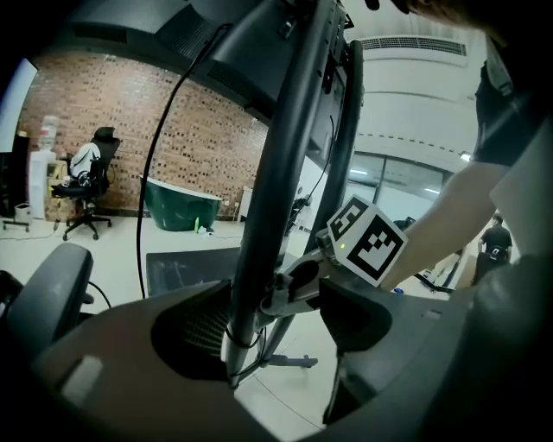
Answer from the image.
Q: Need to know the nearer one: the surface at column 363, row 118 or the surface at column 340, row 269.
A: surface at column 340, row 269
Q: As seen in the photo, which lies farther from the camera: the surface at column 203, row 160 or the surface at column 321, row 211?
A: surface at column 203, row 160
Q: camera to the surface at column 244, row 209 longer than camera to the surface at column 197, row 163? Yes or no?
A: yes
